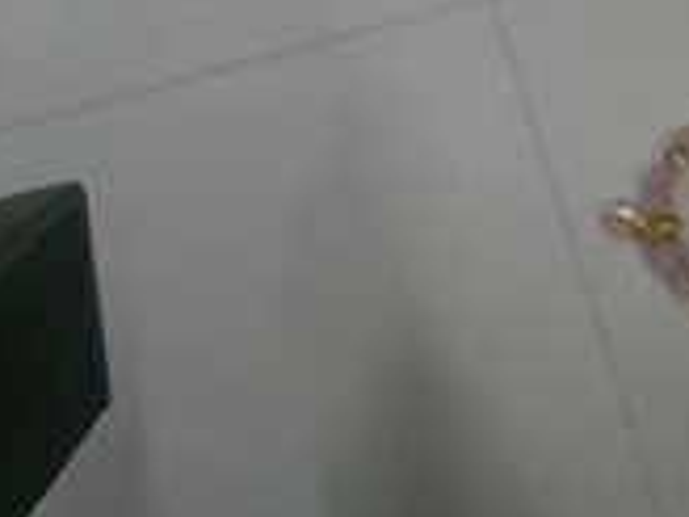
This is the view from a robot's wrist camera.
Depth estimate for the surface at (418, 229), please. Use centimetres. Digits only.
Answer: 13.2
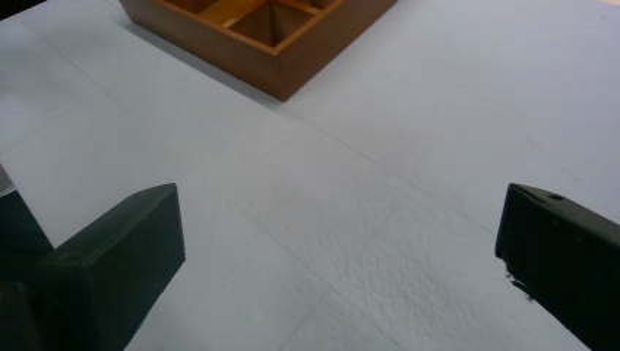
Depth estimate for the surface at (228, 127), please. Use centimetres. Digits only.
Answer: 27.6
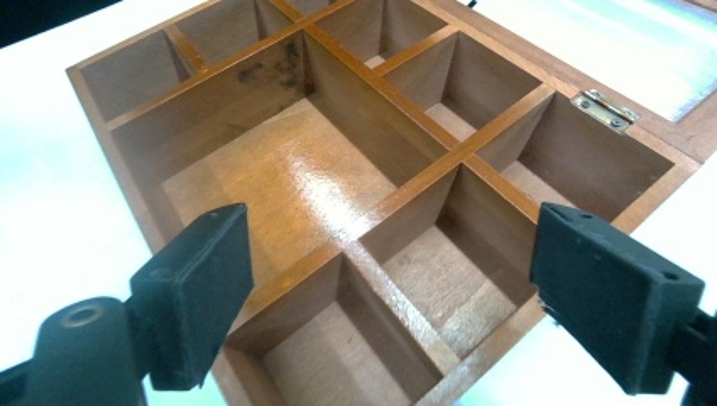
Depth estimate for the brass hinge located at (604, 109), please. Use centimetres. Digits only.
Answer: 16.5
